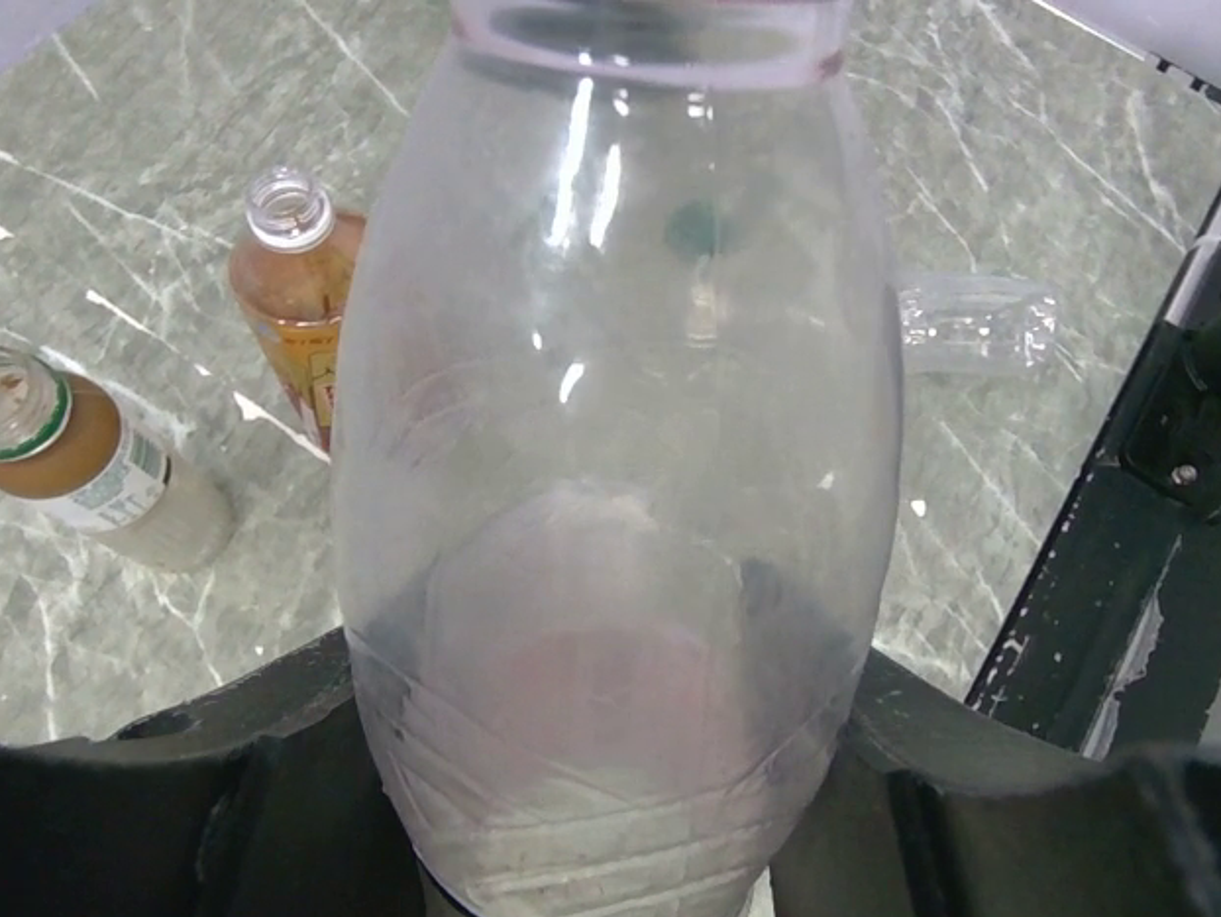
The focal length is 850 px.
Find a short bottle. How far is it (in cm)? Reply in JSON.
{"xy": [42, 431], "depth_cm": 30.2}
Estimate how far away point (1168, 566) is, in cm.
49.3
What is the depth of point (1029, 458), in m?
0.515
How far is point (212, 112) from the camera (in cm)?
54.2
